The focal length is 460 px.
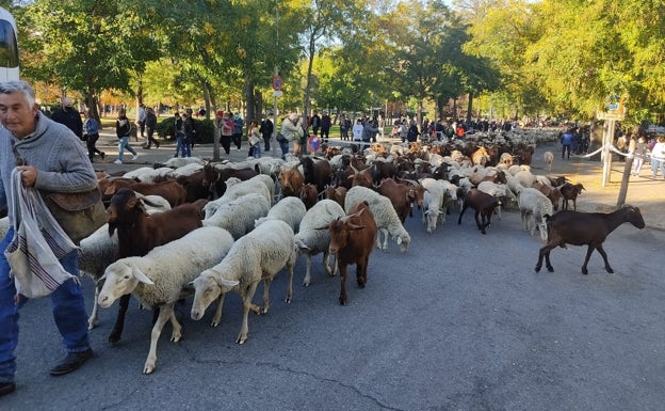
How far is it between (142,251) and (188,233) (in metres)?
0.89

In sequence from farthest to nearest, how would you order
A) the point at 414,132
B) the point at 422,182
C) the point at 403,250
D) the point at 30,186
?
the point at 414,132 > the point at 422,182 > the point at 403,250 > the point at 30,186

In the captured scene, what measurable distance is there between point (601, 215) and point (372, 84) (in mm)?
26901

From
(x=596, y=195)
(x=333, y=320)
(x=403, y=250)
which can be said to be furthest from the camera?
(x=596, y=195)

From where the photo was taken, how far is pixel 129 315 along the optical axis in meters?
5.23

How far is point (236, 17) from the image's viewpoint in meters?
15.0

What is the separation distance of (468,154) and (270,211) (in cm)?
1428

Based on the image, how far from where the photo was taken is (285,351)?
4.60m

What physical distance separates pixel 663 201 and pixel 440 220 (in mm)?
7720

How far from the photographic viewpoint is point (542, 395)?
158 inches

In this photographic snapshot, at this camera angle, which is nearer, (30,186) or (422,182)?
(30,186)

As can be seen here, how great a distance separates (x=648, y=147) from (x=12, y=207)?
28.2 m

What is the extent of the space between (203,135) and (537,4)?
63.7 feet

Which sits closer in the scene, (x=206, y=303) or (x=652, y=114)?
(x=206, y=303)

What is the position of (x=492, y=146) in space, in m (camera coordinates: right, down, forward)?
(6.93, -2.53, 19.83)

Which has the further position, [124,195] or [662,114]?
[662,114]

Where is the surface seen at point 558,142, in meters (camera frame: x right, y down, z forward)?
(22.66, -6.29, 45.94)

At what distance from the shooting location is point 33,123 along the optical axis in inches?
133

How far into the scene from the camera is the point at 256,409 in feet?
12.1

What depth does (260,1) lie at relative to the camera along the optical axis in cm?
2002

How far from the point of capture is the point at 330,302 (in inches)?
231

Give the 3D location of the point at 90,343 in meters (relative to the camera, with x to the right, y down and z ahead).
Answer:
(-2.40, 1.36, 4.54)

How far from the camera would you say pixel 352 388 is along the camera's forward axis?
158 inches
